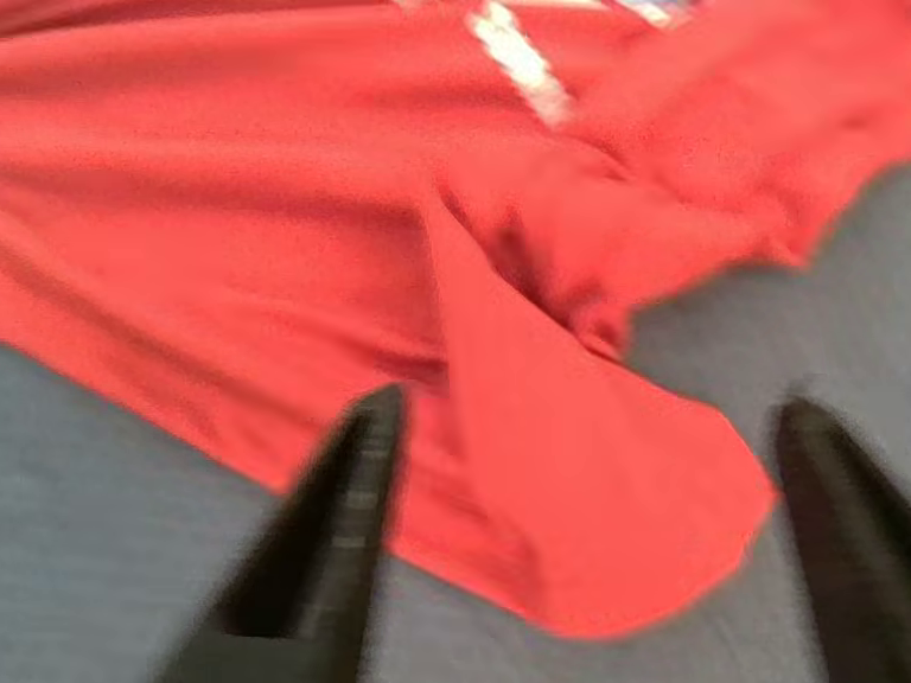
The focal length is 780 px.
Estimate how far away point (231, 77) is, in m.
0.239
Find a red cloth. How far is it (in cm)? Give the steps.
Pixel: (243, 199)
Edges: (481, 48), (481, 594)
Span in the image = 594 - 48 = 546 px
Real span ≈ 16.9 cm
Depth = focal length · real span / span in the image = 780 · 16.9 / 546 = 24.1 cm
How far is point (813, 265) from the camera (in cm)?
26.0
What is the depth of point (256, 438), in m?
0.223
